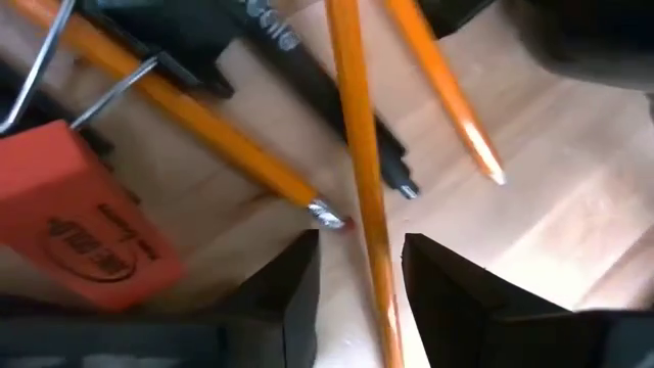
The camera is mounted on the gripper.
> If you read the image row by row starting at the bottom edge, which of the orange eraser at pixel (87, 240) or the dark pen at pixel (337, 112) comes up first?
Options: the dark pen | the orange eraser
the orange eraser
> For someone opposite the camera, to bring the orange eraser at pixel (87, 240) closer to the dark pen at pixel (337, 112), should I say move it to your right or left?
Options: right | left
left
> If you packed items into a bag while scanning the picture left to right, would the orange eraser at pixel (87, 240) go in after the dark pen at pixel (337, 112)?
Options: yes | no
no
